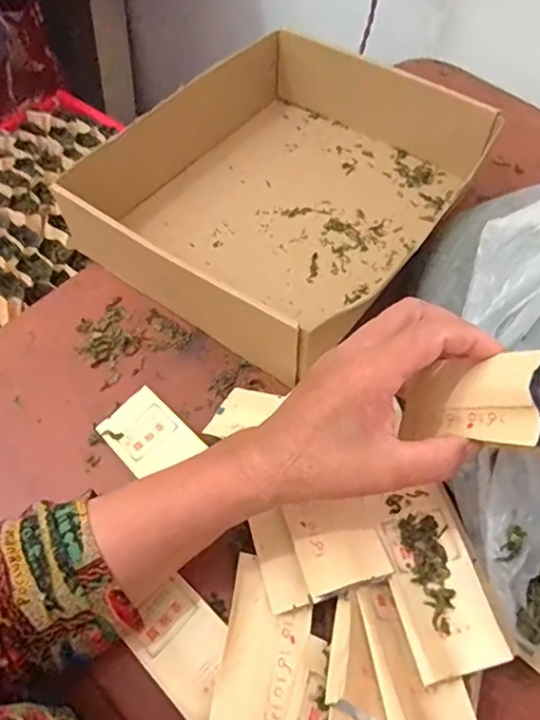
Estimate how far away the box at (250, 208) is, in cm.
53.7
